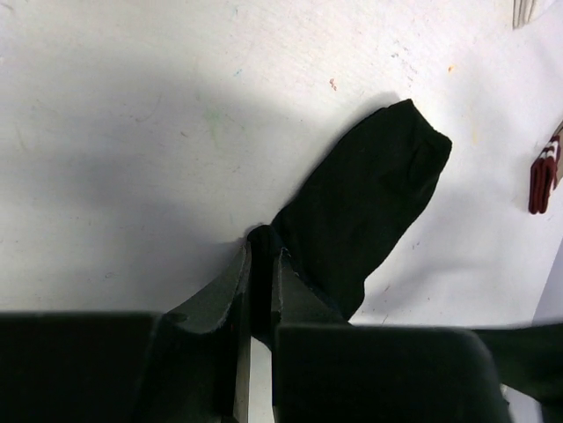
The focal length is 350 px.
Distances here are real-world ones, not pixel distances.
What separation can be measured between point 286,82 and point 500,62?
210 millimetres

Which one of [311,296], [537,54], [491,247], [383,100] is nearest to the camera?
[311,296]

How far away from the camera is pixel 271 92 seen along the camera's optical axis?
142 mm

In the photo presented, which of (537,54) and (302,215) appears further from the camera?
(537,54)

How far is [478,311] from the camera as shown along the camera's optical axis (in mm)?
384

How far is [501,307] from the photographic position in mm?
441

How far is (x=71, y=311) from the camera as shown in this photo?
0.379 feet

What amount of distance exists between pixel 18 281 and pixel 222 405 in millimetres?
81

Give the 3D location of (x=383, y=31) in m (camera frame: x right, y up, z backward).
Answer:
(0.052, 0.092, -0.172)

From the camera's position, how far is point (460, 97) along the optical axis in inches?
9.32

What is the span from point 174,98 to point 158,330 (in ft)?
0.333

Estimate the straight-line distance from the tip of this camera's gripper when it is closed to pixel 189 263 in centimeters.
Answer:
3.2

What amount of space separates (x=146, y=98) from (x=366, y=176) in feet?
0.389

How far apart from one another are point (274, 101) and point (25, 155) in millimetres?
89

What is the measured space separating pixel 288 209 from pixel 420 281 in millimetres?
165

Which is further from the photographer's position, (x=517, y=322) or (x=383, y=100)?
(x=517, y=322)

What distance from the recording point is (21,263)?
0.338ft

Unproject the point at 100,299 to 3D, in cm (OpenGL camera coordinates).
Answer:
(-6.3, -3.0, -12.1)

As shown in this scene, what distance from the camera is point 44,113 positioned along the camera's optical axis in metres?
0.097

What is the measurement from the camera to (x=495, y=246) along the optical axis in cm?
36.4

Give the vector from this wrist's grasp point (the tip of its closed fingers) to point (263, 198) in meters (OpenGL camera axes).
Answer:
(-0.002, 0.024, -0.004)

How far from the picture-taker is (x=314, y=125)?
161mm

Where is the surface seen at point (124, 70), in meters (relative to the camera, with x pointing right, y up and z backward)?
(-0.049, 0.045, -0.106)

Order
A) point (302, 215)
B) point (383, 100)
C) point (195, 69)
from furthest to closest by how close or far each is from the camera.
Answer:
1. point (383, 100)
2. point (302, 215)
3. point (195, 69)

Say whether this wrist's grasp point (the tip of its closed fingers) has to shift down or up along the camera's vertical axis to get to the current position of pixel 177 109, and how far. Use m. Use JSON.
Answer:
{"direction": "up", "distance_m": 0.054}

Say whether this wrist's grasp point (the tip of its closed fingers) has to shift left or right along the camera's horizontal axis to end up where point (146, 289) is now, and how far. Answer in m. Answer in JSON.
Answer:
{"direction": "left", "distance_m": 0.045}

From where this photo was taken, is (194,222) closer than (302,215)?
Yes
